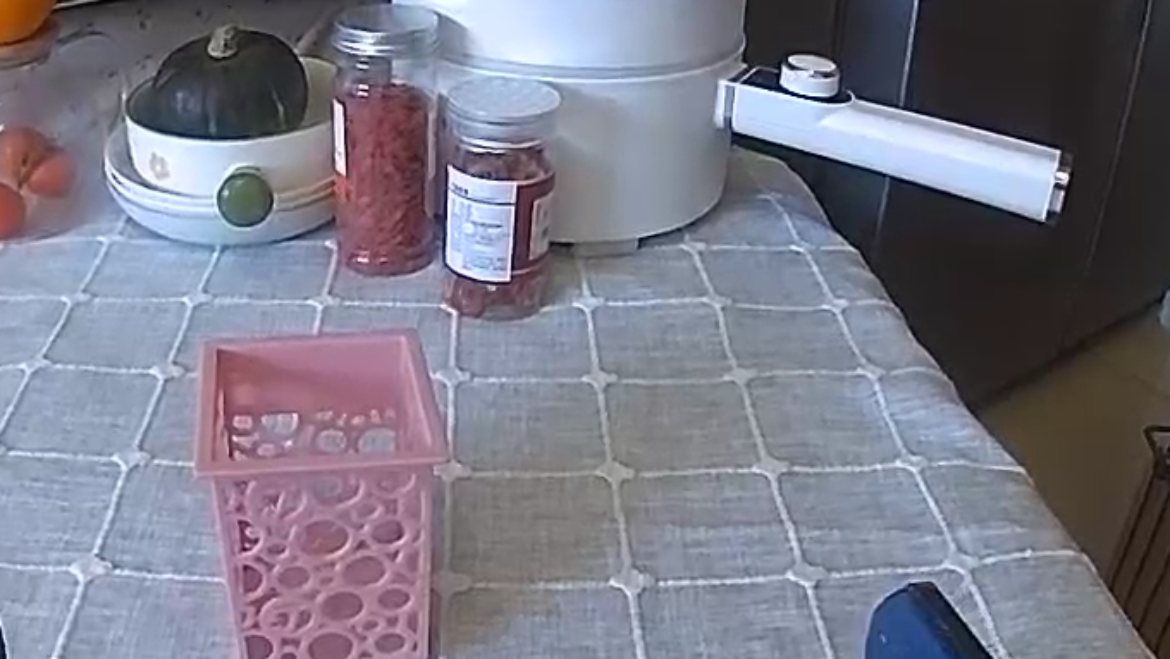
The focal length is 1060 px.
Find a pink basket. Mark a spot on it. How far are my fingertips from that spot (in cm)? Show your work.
Where the fingertips would meet: at (438, 583), depth ≈ 13.1 cm
Pink basket: at (303, 560), depth ≈ 33.7 cm
Forward = object depth − fingertip depth = 33.7 − 13.1 = 20.6 cm
Right of the fingertips ≈ -4.4 cm
Down from the fingertips ≈ 4.8 cm
Total distance = √(forward² + right² + down²) = √(20.6² + (-4.4)² + 4.8²) = 21.6 cm
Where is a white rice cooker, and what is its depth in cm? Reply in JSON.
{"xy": [609, 0], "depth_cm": 54.4}
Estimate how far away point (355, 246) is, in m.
0.62
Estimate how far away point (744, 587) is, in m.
0.40
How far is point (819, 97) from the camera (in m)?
0.57
